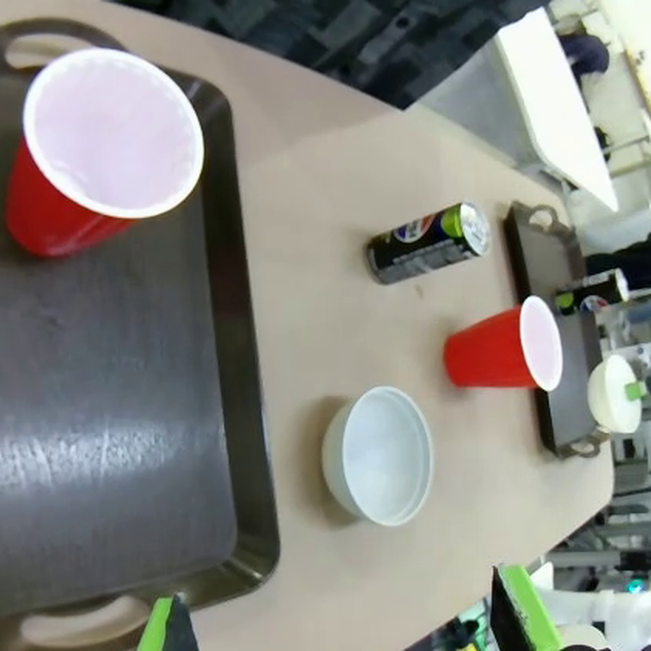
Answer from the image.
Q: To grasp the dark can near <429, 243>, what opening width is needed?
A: 4.7 centimeters
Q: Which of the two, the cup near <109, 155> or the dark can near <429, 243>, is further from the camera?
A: The dark can
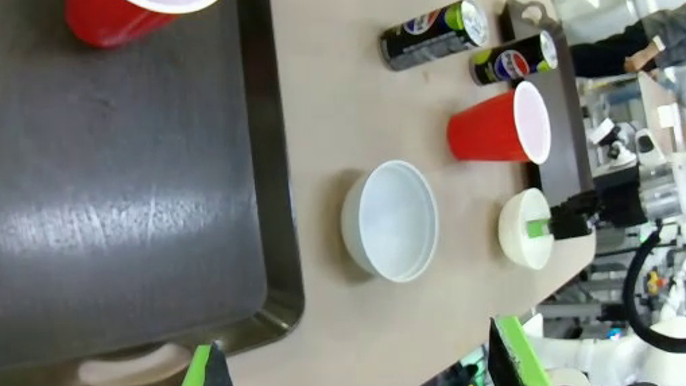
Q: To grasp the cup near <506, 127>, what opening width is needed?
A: 7.9 centimeters
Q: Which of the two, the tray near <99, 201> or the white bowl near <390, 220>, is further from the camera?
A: The white bowl
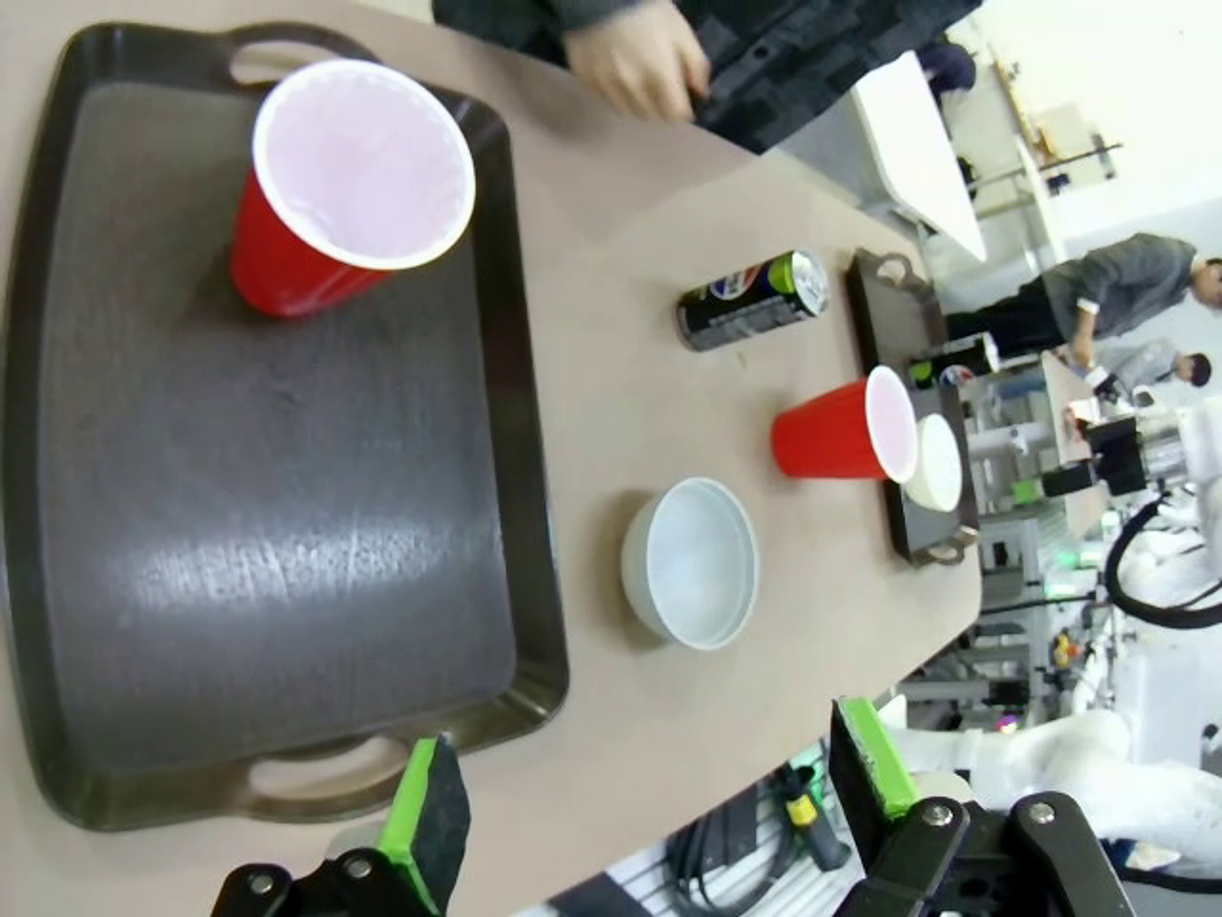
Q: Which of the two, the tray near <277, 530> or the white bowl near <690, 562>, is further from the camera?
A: The white bowl
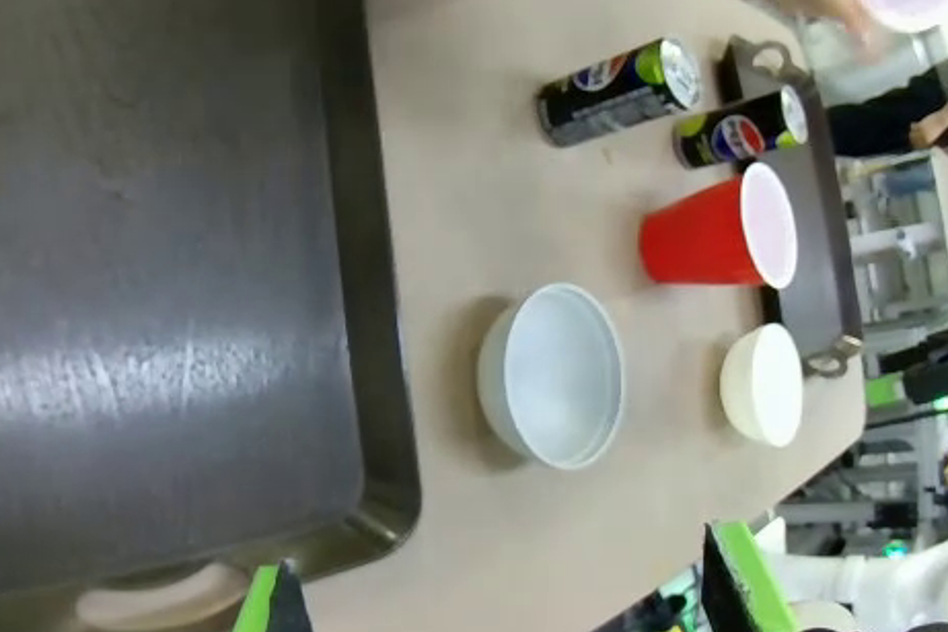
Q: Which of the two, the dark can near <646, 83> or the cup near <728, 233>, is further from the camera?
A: The cup
